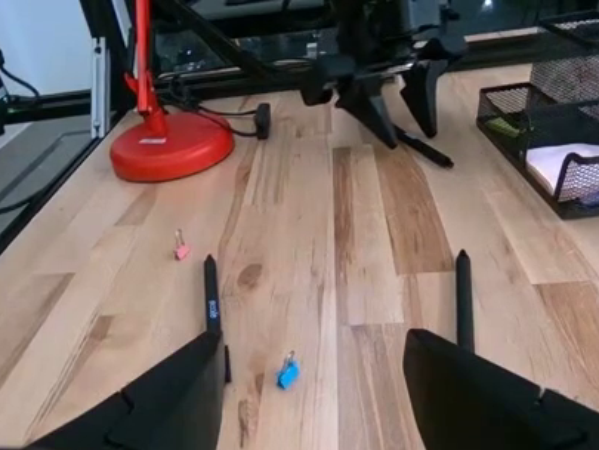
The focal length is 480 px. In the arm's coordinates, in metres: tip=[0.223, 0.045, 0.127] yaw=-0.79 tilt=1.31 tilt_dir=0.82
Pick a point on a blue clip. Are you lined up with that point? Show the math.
Blue clip: at (287, 372)
Where the gripper would land if lowered vertically: below the picture
Gap right in the picture: about -0.026 m
Gap up in the picture: about 0.120 m
Picture right, in the arm's axes = (cos(yaw), sin(yaw)) = (cos(-0.79), sin(-0.79)) = (0.704, -0.710)
Picture up, in the arm's axes = (-sin(yaw), cos(yaw)) = (0.710, 0.704)
Move = gap right * picture right + gap up * picture up = -0.026 * (0.704, -0.710) + 0.120 * (0.710, 0.704) = (0.067, 0.103) m
Target = tip + move = (0.223, 0.045) + (0.067, 0.103) = (0.290, 0.148) m
Length of the move = sqrt(0.067^2 + 0.103^2) = 0.123 m
Lined up (within 0.02 m)? 0.123 >= 0.02, so no
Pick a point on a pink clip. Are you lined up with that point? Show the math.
Pink clip: at (181, 247)
Where the gripper would land if lowered vertically: below the picture
Gap right in the picture: about -0.117 m
Gap up in the picture: about 0.271 m
Picture right, in the arm's axes = (cos(yaw), sin(yaw)) = (cos(-0.79), sin(-0.79)) = (0.704, -0.710)
Picture up, in the arm's axes = (-sin(yaw), cos(yaw)) = (0.710, 0.704)
Move = gap right * picture right + gap up * picture up = -0.117 * (0.704, -0.710) + 0.271 * (0.710, 0.704) = (0.110, 0.274) m
Target = tip + move = (0.223, 0.045) + (0.110, 0.274) = (0.333, 0.319) m
Length of the move = sqrt(0.110^2 + 0.274^2) = 0.295 m
Lined up (within 0.02 m)? 0.295 >= 0.02, so no
